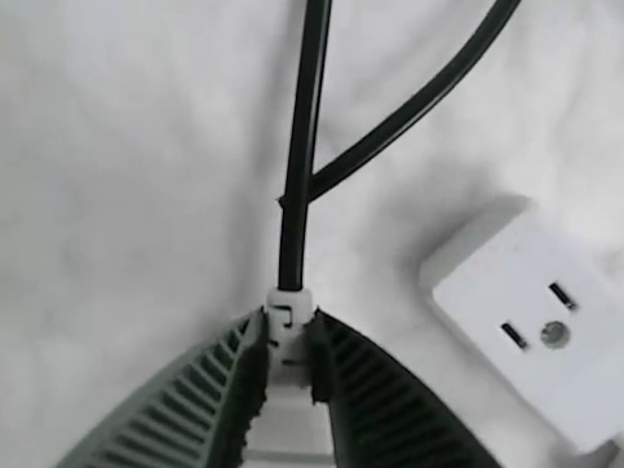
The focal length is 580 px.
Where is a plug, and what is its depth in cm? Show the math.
Pixel: (572, 347)
Endpoints: (509, 384), (609, 284)
Span in the image = √((609 - 509)² + (384 - 284)²) = 141 px
Actual span ≈ 3.2 cm
Depth = focal length · actual span / span in the image = 580 · 3.2 / 141 = 13.2 cm
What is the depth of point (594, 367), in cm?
13.4
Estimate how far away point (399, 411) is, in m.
0.100
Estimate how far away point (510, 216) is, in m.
0.131
